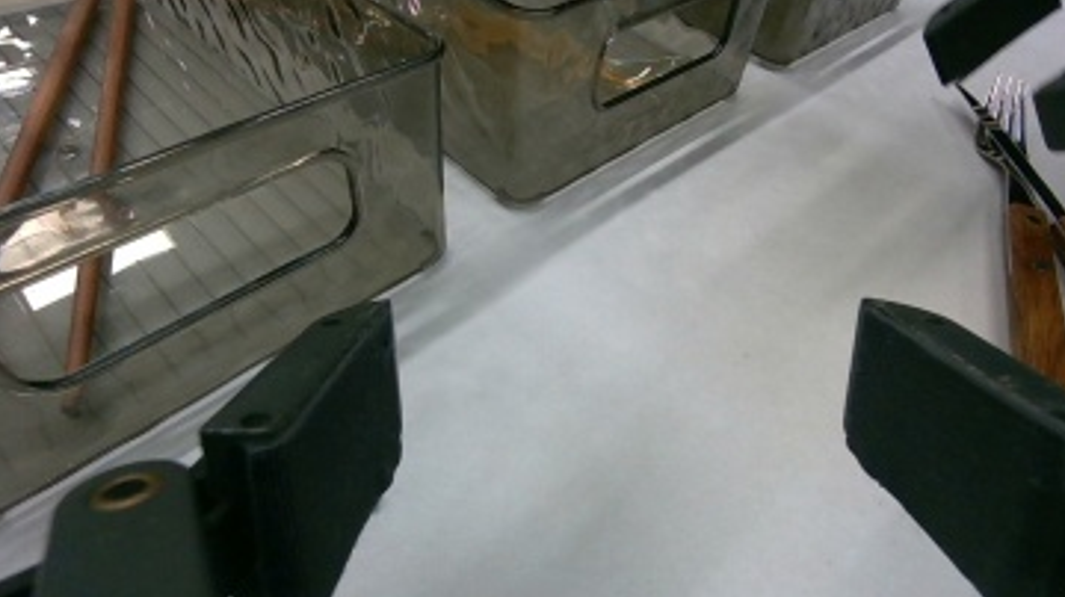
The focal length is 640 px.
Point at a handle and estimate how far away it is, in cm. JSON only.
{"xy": [1036, 314], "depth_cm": 21.9}
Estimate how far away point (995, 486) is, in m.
0.068
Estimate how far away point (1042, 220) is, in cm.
25.2
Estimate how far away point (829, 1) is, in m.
0.330
